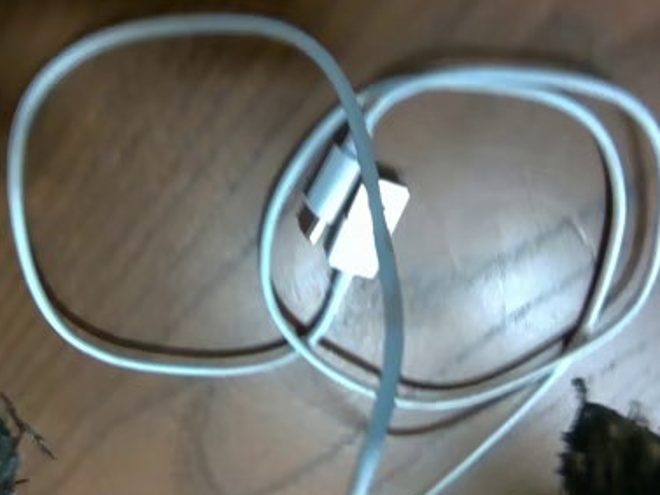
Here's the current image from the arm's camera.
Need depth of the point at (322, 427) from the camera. 17.6 cm
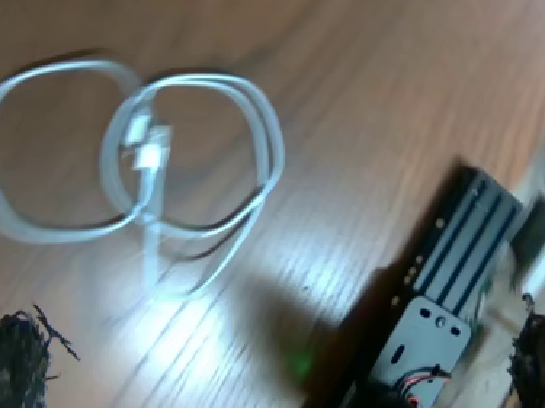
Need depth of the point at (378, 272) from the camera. 35.1 cm
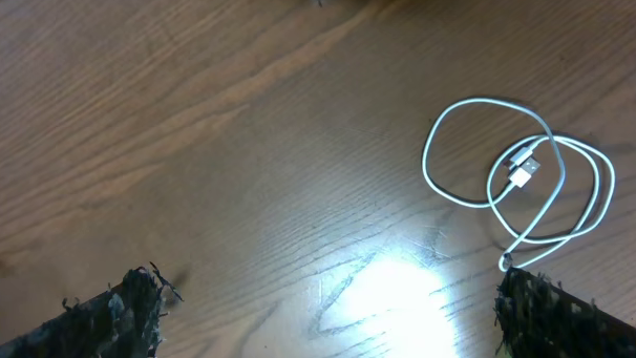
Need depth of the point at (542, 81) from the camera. 28.7 cm
